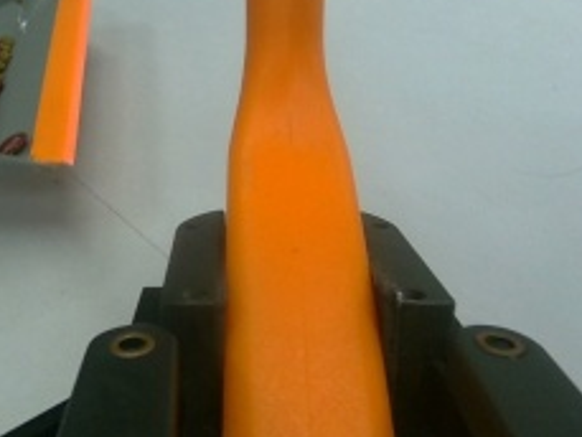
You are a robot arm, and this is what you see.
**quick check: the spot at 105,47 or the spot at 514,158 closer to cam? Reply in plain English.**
The spot at 514,158 is nearer the lens.

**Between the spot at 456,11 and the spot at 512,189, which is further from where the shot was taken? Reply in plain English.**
The spot at 456,11 is more distant.

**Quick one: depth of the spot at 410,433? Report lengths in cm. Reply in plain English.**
Around 8.1 cm.

